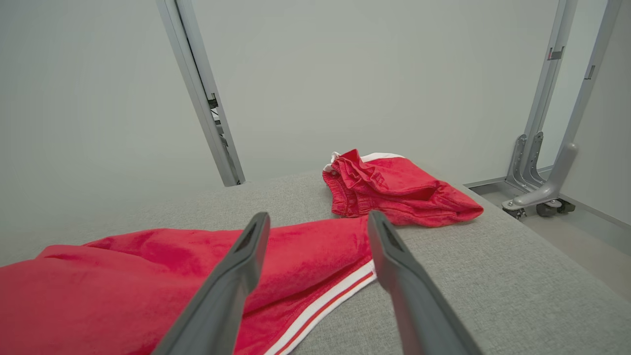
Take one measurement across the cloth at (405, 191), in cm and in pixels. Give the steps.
Physical span: about 19.0 cm
Edges: (323, 178), (475, 202)
Span in pixels = sqrt((475 - 323)^2 + (202 - 178)^2) = 154 px
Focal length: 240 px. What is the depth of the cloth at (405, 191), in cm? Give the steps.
Distance = focal length * physical span / span in pixels = 240 * 19.0 / 154 = 29.6 cm
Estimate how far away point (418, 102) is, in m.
0.72
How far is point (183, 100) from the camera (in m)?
0.61
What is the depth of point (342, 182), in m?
0.33
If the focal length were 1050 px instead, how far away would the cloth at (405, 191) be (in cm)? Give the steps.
Distance = focal length * physical span / span in pixels = 1050 * 19.0 / 154 = 129.5 cm
